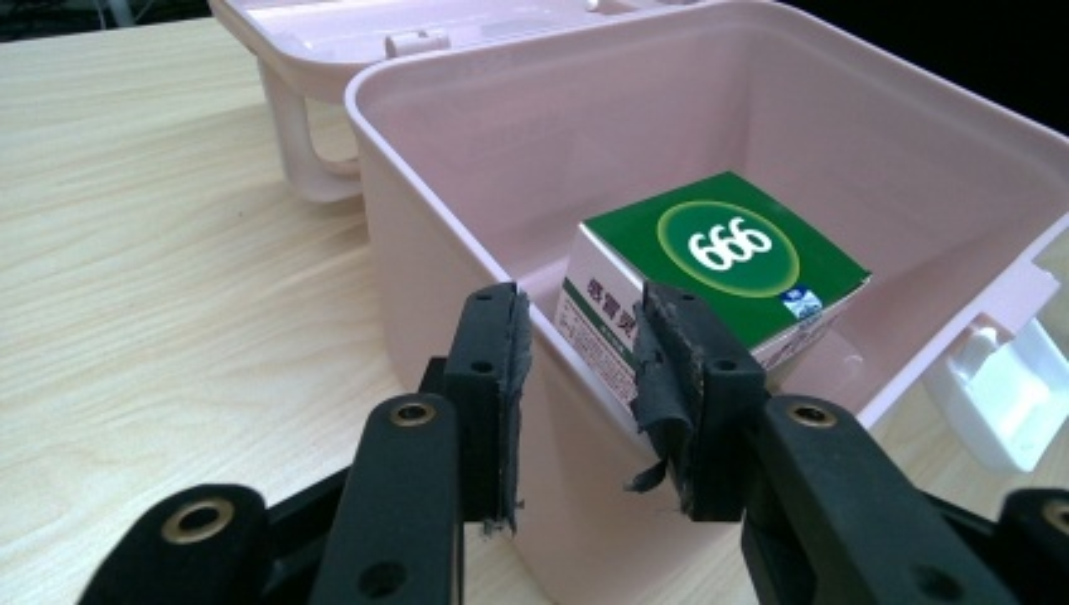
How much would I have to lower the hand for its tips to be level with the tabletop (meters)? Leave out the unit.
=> 0.126
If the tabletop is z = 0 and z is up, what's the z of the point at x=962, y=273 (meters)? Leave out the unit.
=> 0.071
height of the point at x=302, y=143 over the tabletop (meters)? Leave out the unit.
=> 0.053
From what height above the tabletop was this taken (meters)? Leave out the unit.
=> 0.209
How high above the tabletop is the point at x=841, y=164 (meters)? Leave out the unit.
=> 0.079
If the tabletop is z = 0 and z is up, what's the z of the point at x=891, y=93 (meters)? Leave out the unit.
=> 0.115
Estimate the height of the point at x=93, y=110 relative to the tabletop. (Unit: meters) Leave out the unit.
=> 0.000
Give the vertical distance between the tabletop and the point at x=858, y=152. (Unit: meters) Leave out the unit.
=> 0.088
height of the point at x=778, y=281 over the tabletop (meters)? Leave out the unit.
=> 0.080
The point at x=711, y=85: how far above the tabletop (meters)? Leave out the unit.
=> 0.089
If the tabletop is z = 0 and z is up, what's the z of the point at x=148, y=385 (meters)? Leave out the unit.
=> 0.000
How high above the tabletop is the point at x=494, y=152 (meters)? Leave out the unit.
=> 0.084
